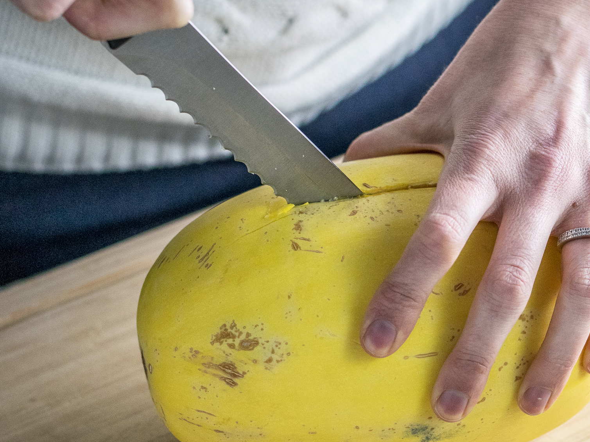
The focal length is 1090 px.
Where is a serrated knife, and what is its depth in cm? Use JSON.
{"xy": [234, 112], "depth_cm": 42.5}
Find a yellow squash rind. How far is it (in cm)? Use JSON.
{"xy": [305, 350], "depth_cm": 41.4}
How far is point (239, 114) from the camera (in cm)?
42.6
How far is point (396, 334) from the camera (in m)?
0.407
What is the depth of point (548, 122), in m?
0.451
